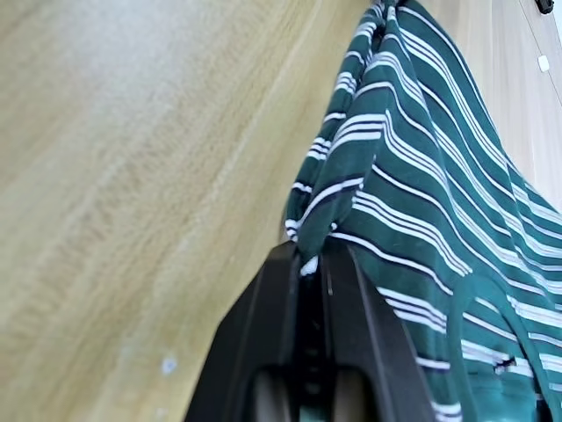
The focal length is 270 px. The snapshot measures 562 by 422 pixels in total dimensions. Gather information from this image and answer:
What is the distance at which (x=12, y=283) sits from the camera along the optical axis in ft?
0.208

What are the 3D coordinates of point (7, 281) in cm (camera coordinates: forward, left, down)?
(6.3, 6.7, 1.3)

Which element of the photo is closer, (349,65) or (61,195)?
(61,195)

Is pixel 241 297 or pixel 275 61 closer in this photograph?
pixel 241 297

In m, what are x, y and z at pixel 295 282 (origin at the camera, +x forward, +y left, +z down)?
(0.071, -0.002, 0.015)

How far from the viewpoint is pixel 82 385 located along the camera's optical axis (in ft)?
0.227

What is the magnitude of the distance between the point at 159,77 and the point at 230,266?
6.9cm

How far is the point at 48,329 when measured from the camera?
67mm

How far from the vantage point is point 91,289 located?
73 mm

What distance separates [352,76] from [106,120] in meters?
0.114

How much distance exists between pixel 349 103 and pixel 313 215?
6.9 cm

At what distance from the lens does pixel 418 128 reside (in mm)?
144

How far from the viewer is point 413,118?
145 mm

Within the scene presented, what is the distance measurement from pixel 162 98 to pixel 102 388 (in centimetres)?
8.9

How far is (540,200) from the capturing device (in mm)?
242

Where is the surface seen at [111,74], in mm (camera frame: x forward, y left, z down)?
(82, 54, -47)

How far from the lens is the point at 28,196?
0.221 ft

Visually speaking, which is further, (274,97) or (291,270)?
(274,97)

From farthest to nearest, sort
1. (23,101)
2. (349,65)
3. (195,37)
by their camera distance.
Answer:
(349,65)
(195,37)
(23,101)

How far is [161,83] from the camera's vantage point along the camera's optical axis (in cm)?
9.1

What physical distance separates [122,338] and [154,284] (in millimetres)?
17

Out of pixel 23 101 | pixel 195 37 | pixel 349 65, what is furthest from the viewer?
pixel 349 65

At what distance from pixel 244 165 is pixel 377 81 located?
0.282ft
